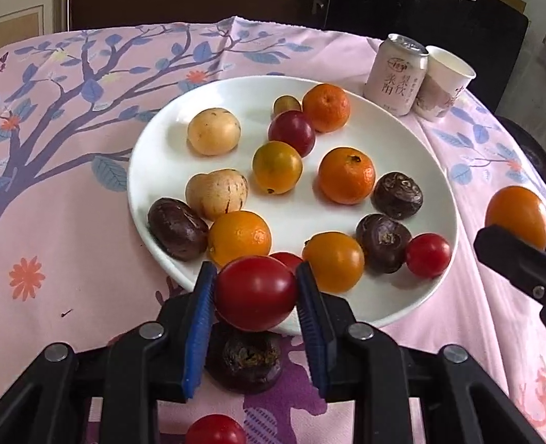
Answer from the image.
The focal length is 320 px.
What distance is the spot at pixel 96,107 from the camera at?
28.1 cm
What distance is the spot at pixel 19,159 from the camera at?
22.3 cm
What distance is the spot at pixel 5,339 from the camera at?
14.0 cm
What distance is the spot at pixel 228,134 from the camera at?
24.2 cm
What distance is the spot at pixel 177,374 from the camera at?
6.9 cm
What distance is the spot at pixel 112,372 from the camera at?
6.2 cm
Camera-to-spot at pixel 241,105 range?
28.9 cm
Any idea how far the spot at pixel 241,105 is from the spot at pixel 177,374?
26.6 cm
